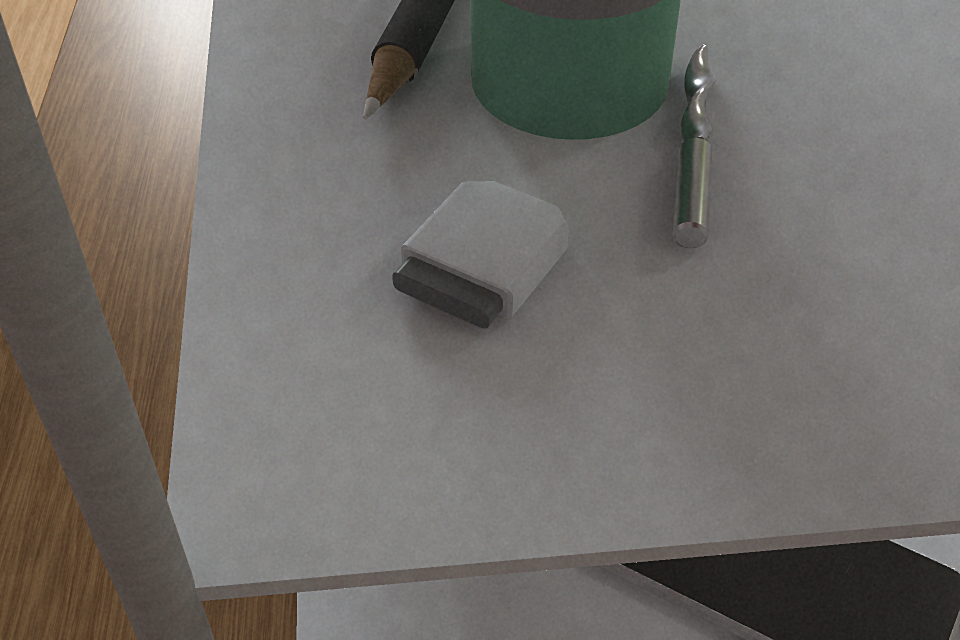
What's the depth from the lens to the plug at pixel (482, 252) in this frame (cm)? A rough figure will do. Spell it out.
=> thirty centimetres
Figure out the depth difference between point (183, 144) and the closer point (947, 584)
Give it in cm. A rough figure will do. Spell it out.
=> twenty-two centimetres
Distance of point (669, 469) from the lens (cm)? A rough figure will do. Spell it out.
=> twenty-seven centimetres
